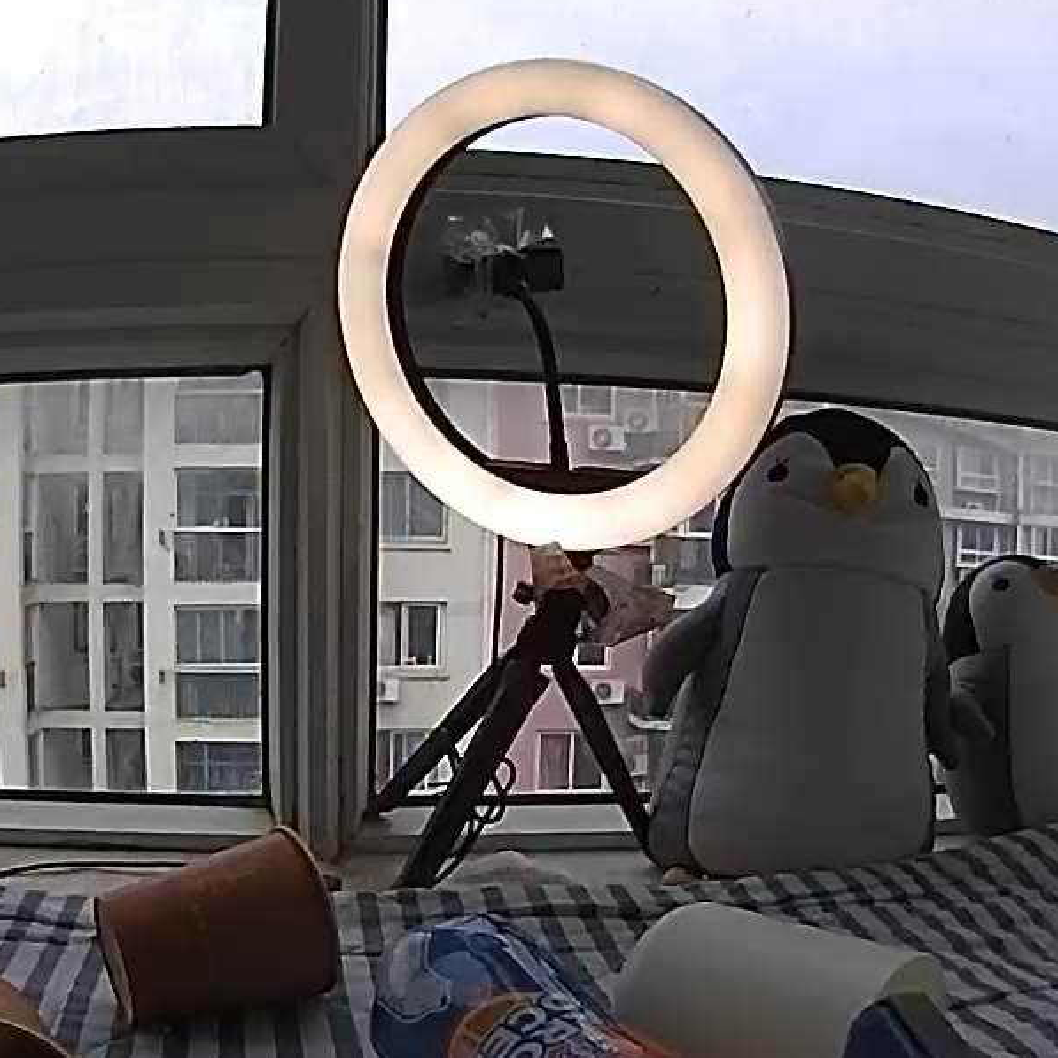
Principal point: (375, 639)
Find the brown paper cup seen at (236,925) in the camera frame (x right, y down, z forward) and report its coordinates in millimeters.
Answer: (-57, 97, 423)
